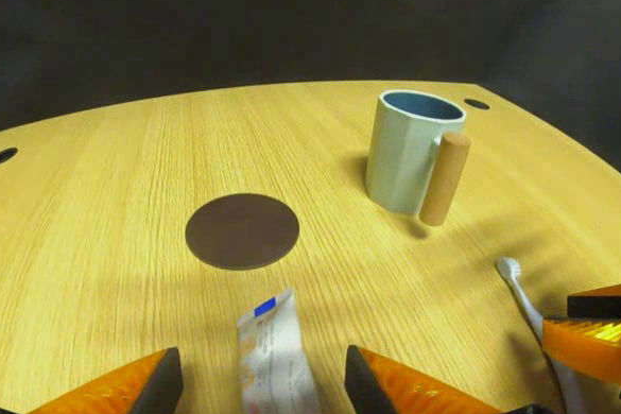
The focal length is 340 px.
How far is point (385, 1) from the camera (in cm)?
47.8
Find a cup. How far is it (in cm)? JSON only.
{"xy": [419, 144], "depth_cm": 22.4}
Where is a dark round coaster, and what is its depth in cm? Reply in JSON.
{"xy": [245, 224], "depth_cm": 27.3}
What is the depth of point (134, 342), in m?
0.18
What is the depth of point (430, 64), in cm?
59.3
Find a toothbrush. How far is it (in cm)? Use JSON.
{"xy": [510, 270], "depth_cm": 20.5}
